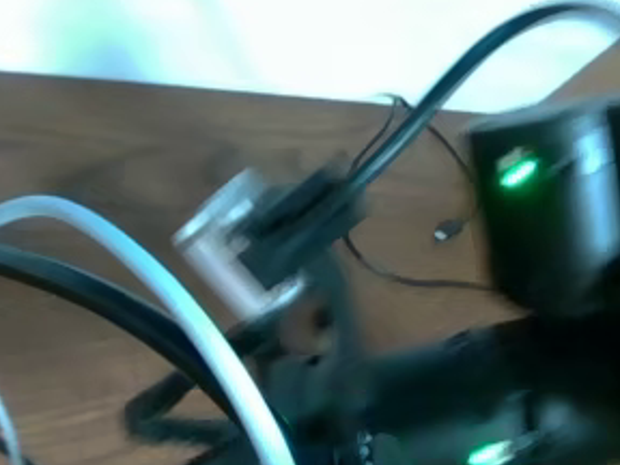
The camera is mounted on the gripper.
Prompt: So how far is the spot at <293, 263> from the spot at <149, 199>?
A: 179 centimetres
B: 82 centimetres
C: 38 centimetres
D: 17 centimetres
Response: C

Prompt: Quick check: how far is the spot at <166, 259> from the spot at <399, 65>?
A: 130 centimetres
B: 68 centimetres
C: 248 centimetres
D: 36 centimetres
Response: D

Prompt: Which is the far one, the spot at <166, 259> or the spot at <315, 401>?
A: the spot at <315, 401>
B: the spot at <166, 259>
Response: B

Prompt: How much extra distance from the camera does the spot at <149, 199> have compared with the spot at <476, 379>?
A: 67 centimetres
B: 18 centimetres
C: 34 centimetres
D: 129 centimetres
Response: C

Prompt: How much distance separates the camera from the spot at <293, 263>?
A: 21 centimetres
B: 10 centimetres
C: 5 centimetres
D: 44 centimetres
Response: A

